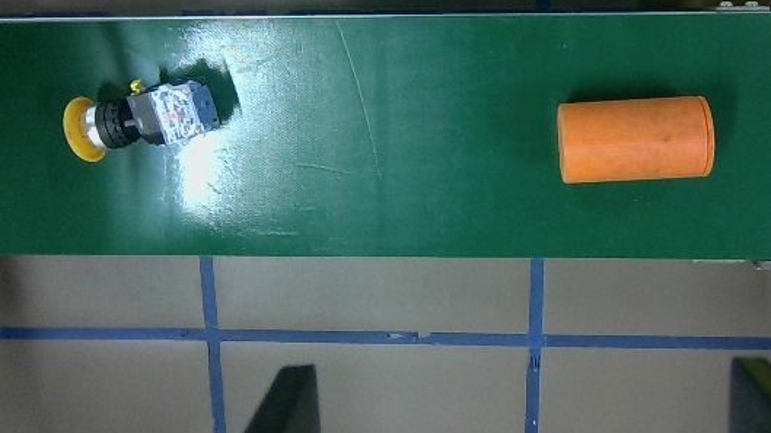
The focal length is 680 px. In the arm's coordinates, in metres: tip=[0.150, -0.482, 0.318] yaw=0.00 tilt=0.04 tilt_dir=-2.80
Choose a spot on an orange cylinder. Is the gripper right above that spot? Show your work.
Orange cylinder: at (639, 139)
Where the gripper would land: (507, 174)
Gap right in the image ≈ 0.073 m
Gap up in the image ≈ 0.025 m
Image right, in the arm's axes = (cos(yaw), sin(yaw)) = (cos(0.00), sin(0.00)) = (1.000, 0.000)
Image up, in the arm's axes = (-sin(yaw), cos(yaw)) = (0.000, 1.000)
Move = gap right · image right + gap up · image up = 0.073 · (1.000, 0.000) + 0.025 · (0.000, 1.000) = (0.073, 0.025) m
Target = tip + move = (0.150, -0.482) + (0.073, 0.025) = (0.223, -0.457) m
Length of the move = √(0.073² + 0.025²) = 0.077 m
Lined up (within 0.02 m)? 0.077 ≥ 0.02, so no
